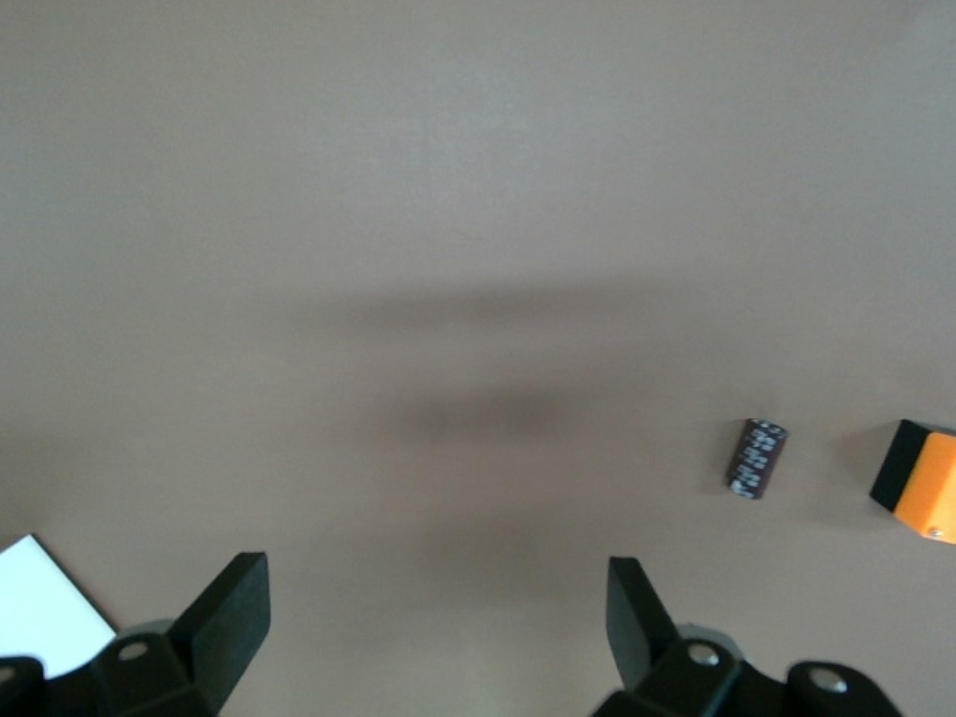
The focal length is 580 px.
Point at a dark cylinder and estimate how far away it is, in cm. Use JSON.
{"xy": [758, 457], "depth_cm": 46.7}
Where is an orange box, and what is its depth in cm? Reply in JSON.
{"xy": [919, 481], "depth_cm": 45.6}
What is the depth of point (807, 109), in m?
0.42
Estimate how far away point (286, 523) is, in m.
0.51
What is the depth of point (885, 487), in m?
0.49
